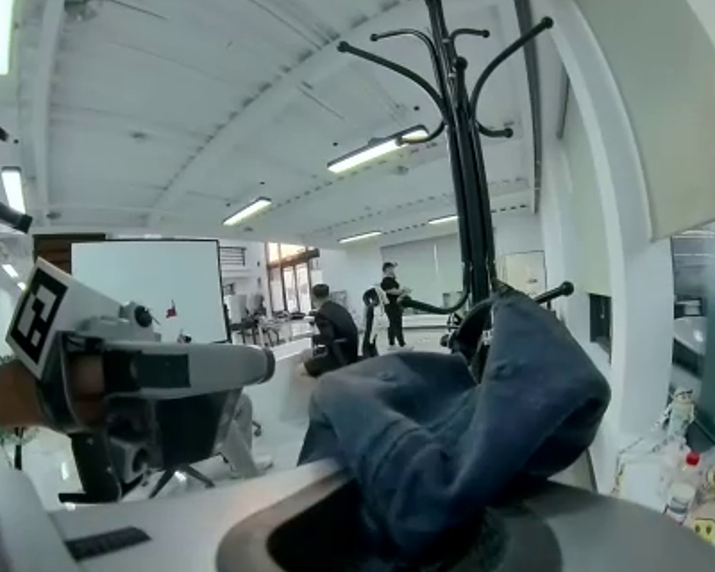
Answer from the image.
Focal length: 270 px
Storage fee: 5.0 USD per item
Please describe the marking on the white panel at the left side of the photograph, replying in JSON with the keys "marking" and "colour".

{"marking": "square fiducial-style pattern", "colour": "black"}

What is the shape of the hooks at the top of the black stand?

Curved, with rounded tips

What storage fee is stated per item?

5.0 USD

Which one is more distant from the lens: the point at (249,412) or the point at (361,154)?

The point at (361,154)

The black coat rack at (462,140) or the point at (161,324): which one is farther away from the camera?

The point at (161,324)

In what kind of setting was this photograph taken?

It was taken indoors, in a large white room resembling an office or workshop.

